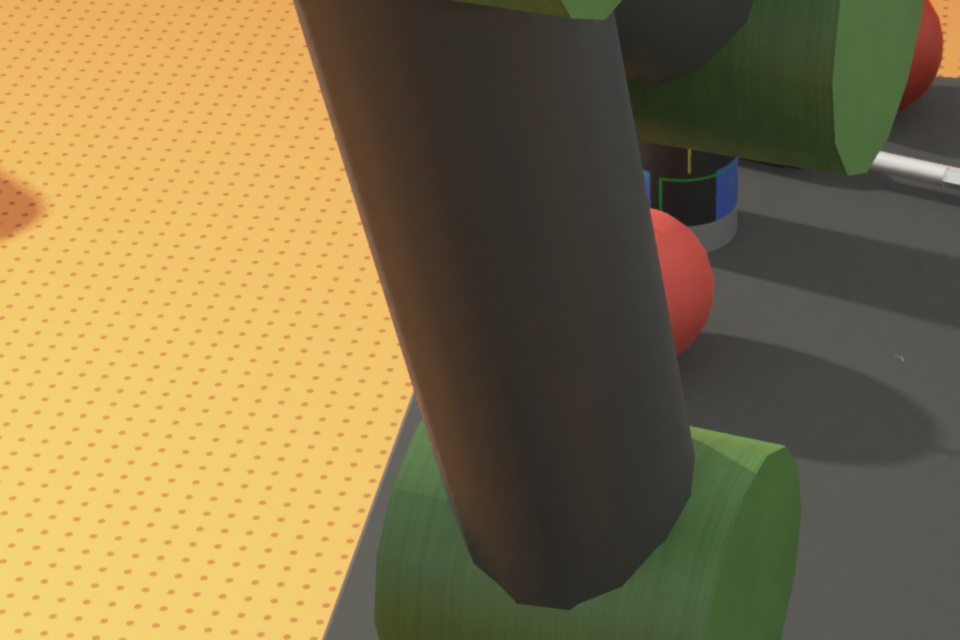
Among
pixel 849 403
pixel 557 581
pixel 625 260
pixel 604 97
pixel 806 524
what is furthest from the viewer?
pixel 849 403

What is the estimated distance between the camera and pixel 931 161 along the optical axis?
1225 millimetres

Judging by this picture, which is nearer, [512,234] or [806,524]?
[512,234]

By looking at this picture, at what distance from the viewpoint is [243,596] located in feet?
7.192

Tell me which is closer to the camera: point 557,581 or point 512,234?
point 512,234

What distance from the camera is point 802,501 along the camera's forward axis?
1001 millimetres

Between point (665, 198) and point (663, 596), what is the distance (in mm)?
431

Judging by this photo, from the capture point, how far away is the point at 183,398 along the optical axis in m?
2.452

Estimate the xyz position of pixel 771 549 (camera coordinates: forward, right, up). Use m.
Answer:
(0.785, 0.088, -0.069)

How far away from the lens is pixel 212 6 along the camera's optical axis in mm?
3185

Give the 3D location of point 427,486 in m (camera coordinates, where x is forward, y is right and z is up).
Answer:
(0.767, -0.015, -0.049)

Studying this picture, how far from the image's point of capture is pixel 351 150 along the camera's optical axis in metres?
0.622

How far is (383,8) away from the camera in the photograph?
0.569 m

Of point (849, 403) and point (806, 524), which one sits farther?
point (849, 403)

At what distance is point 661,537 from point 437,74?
0.669ft

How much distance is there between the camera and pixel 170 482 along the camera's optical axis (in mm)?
2337

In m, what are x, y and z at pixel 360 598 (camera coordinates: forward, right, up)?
(0.961, -0.044, -0.103)

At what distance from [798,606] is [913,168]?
0.309 metres

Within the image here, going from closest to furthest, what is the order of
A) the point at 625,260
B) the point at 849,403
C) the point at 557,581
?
the point at 625,260
the point at 557,581
the point at 849,403

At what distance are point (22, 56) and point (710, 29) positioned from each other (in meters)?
2.508

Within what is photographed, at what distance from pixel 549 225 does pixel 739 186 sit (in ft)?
1.956

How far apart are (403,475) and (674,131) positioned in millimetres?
138

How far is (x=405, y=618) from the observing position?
77.2cm
